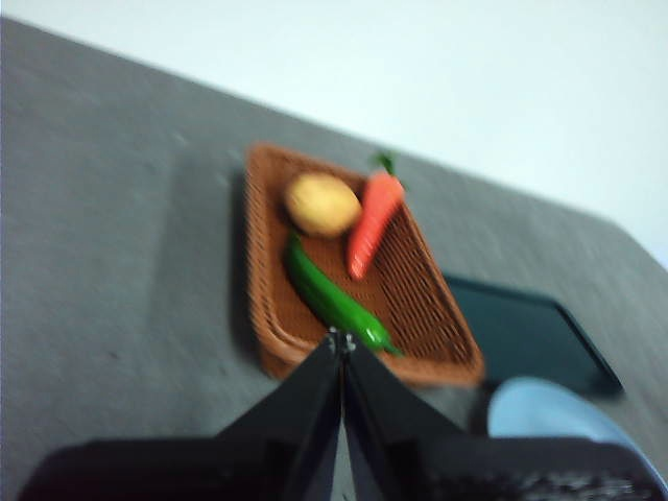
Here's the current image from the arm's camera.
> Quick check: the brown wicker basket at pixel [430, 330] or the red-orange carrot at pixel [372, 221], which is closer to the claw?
the brown wicker basket
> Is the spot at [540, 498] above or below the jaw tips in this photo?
below
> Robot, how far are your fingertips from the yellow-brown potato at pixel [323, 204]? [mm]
358 millimeters
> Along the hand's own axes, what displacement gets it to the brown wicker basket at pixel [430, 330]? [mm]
right 81 millimeters, down 147 millimeters, forward 264 millimeters
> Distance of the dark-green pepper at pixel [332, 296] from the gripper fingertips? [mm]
276 millimeters
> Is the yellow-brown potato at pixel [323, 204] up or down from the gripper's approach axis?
down
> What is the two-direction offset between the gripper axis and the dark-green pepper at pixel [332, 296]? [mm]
left 8 millimeters, down 108 millimeters
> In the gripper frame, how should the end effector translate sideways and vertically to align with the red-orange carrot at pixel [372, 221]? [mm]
right 33 millimeters, down 78 millimeters
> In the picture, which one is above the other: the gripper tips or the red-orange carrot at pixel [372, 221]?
the red-orange carrot at pixel [372, 221]
